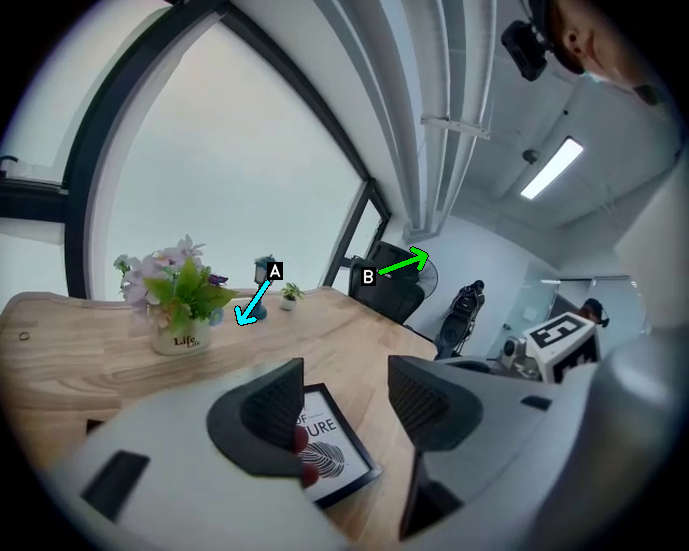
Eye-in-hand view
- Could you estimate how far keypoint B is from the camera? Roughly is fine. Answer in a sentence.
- The range from the camera to keypoint B is 2.8 metres.
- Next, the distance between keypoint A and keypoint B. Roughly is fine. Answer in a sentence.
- Taking depth into account, keypoint A and keypoint B are 3.0 metres apart.
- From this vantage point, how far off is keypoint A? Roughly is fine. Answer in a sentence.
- Keypoint A has a depth from the camera of 0.4 metres.
